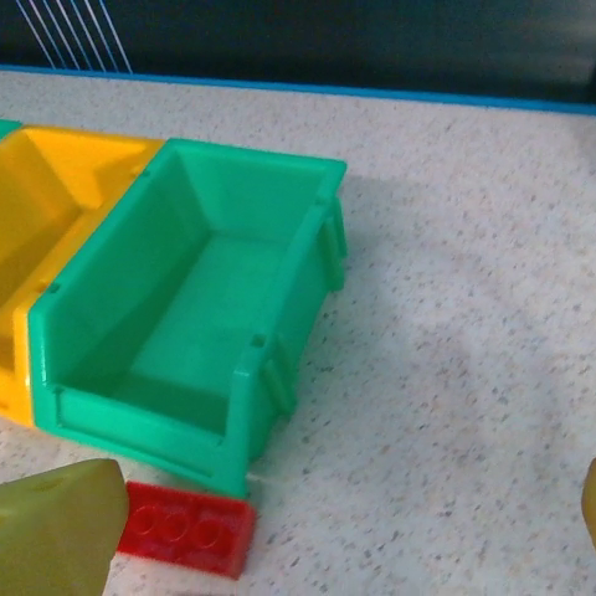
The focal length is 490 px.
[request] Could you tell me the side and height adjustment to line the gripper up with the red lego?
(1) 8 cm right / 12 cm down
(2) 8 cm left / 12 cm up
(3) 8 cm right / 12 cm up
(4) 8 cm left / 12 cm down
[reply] 4
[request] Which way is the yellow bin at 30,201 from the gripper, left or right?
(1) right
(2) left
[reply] 2
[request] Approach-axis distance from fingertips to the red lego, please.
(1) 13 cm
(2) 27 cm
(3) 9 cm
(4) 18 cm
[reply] 3
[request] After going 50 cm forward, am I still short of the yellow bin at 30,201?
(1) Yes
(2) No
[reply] 2
